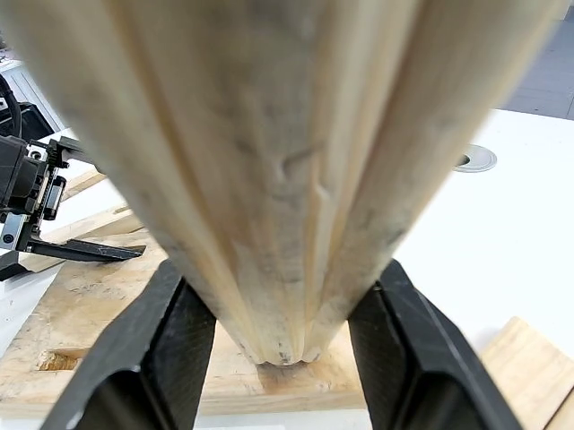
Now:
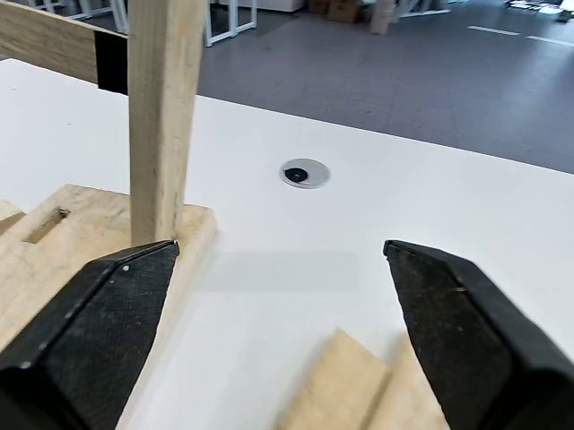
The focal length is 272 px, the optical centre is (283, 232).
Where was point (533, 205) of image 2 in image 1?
out of view
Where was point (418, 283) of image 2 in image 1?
on the gripper
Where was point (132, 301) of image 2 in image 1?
on the gripper
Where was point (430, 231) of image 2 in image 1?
out of view
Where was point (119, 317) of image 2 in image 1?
on the gripper
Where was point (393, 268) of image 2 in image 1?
on the gripper
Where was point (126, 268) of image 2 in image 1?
on the gripper
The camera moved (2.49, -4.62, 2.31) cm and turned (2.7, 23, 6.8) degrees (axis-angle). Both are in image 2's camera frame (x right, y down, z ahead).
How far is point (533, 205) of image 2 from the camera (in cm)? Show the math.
In image 1: out of view, so can't triangulate
Depth by eye ≈ 29.4 cm
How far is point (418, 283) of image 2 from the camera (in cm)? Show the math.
In image 1: it moves with the camera, so can't triangulate
Depth by eye ≈ 7.9 cm
